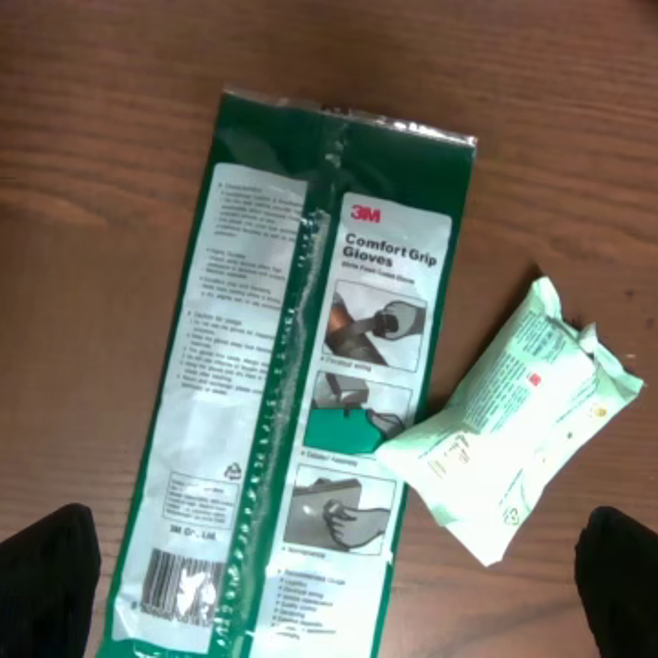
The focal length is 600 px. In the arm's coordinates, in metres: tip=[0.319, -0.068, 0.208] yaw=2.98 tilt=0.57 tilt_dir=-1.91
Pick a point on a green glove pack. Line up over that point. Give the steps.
Green glove pack: pixel (253, 574)
Where the gripper would land: (284, 439)
Gap right in the image: about -0.014 m
Gap up in the image: about -0.063 m
Image right, in the arm's axes = (cos(yaw), sin(yaw)) = (cos(2.98), sin(2.98)) = (-0.987, 0.161)
Image up, in the arm's axes = (-sin(yaw), cos(yaw)) = (-0.161, -0.987)
Move = gap right * image right + gap up * image up = -0.014 * (-0.987, 0.161) + (-0.063) * (-0.161, -0.987) = (0.024, 0.060) m
Target = tip + move = (0.319, -0.068) + (0.024, 0.060) = (0.343, -0.008) m
Distance to move = sqrt(0.024^2 + 0.060^2) = 0.065 m
Lined up before moving (within 0.02 m)? 0.065 >= 0.02, so no
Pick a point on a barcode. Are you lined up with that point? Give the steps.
Barcode: pixel (180, 585)
Where the gripper would land: (284, 439)
Gap right in the image: about -0.048 m
Gap up in the image: about -0.068 m
Image right, in the arm's axes = (cos(yaw), sin(yaw)) = (cos(2.98), sin(2.98)) = (-0.987, 0.161)
Image up, in the arm's axes = (-sin(yaw), cos(yaw)) = (-0.161, -0.987)
Move = gap right * image right + gap up * image up = -0.048 * (-0.987, 0.161) + (-0.068) * (-0.161, -0.987) = (0.058, 0.059) m
Target = tip + move = (0.319, -0.068) + (0.058, 0.059) = (0.377, -0.009) m
Distance to move = sqrt(0.058^2 + 0.059^2) = 0.083 m
Lined up (within 0.02 m)? 0.083 >= 0.02, so no
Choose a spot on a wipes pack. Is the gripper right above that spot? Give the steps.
Wipes pack: pixel (545, 386)
Where the gripper would land: (284, 439)
Gap right in the image: about 0.124 m
Gap up in the image: about 0.027 m
Image right, in the arm's axes = (cos(yaw), sin(yaw)) = (cos(2.98), sin(2.98)) = (-0.987, 0.161)
Image up, in the arm's axes = (-sin(yaw), cos(yaw)) = (-0.161, -0.987)
Move = gap right * image right + gap up * image up = 0.124 * (-0.987, 0.161) + 0.027 * (-0.161, -0.987) = (-0.127, -0.007) m
Target = tip + move = (0.319, -0.068) + (-0.127, -0.007) = (0.192, -0.075) m
Distance to move = sqrt((-0.127)^2 + (-0.007)^2) = 0.127 m
Lined up (within 0.02 m)? 0.127 >= 0.02, so no
